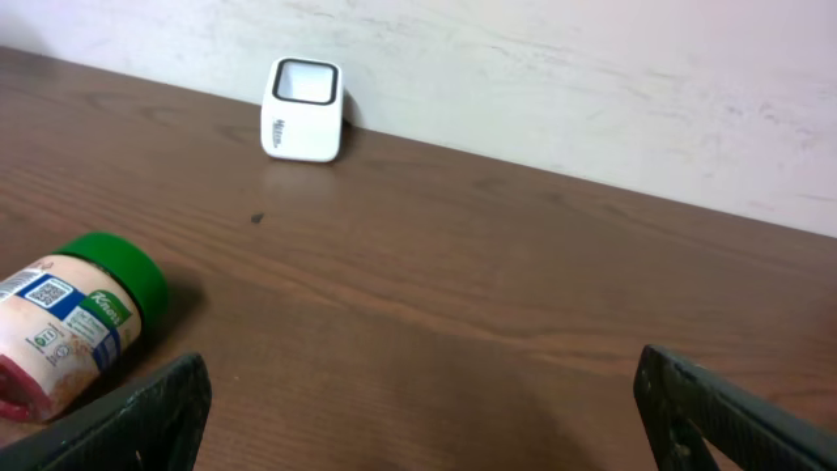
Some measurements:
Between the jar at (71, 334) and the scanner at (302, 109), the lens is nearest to the jar.
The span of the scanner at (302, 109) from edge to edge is 8.9 centimeters.
